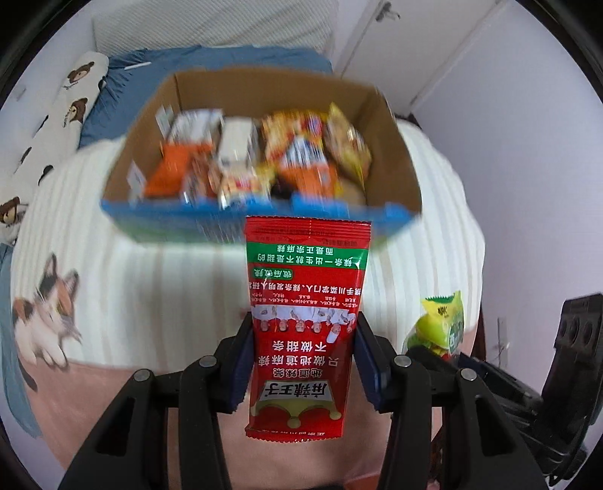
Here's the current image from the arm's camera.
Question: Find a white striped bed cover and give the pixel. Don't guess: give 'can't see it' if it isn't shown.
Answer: 151,283

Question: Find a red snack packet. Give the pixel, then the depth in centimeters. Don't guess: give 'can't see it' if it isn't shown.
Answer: 302,302, 9.9 cm

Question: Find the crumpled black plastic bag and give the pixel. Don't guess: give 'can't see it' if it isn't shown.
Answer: can't see it

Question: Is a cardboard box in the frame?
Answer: Yep.

